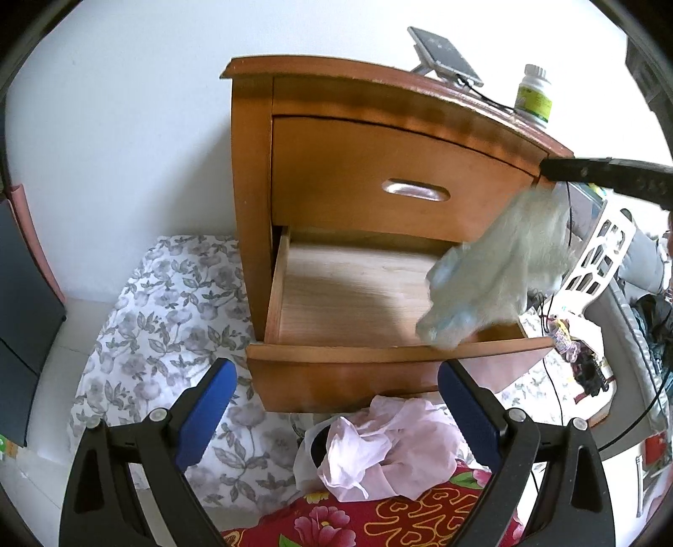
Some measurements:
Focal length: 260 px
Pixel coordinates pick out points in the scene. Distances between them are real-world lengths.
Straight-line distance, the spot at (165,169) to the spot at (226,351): 22.4in.
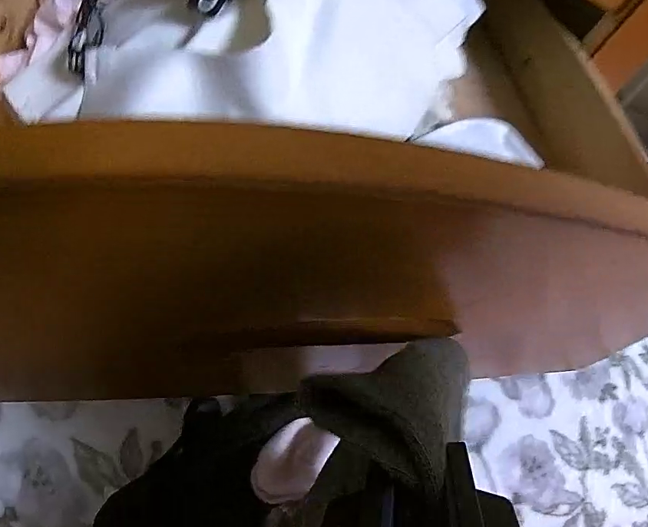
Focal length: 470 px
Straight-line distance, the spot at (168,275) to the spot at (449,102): 8.9in.
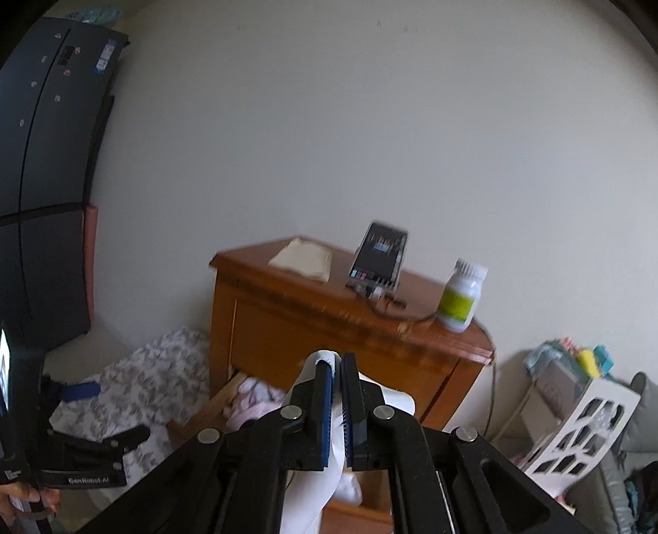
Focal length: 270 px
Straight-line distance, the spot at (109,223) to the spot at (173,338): 31.6in.
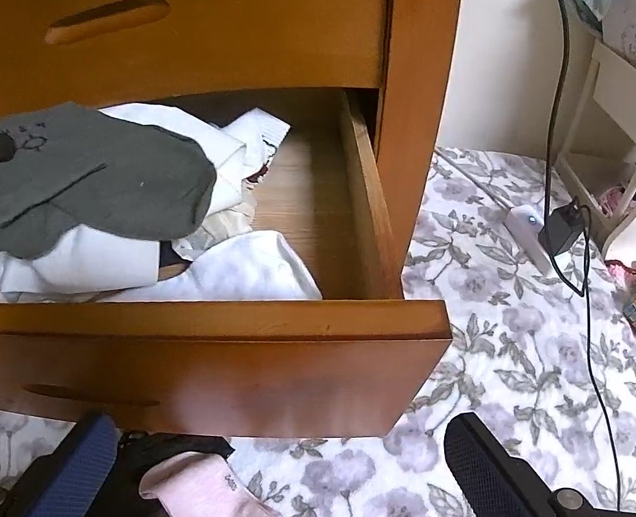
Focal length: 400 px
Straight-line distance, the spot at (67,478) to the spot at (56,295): 7.6in.
